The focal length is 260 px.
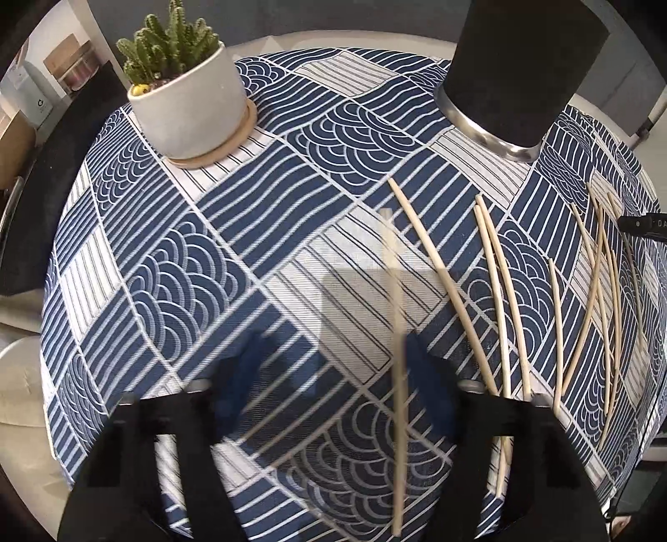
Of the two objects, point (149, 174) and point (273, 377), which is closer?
point (273, 377)

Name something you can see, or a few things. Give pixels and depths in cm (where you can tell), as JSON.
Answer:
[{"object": "black cylindrical holder", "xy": [521, 71]}, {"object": "white pot", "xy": [187, 104], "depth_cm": 10.6}]

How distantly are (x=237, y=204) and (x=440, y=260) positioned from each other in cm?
12.4

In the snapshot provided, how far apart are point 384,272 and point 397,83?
0.186 m

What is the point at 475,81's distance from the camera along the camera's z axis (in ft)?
0.428

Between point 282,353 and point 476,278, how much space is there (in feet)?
0.376

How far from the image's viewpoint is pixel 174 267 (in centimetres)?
13.5

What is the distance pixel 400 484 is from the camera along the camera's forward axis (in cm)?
9.8

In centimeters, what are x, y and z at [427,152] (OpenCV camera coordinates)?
(6.8, -8.4, 15.9)

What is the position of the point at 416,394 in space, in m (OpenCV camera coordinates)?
(0.043, 0.062, 0.114)

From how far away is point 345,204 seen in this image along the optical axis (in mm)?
146

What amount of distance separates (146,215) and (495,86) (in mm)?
271

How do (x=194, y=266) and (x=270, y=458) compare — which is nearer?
(x=270, y=458)

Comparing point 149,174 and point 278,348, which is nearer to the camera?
point 278,348

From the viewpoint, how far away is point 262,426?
0.109 m

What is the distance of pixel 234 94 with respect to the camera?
0.131 metres

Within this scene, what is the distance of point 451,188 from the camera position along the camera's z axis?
0.492 ft

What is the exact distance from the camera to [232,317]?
126 mm
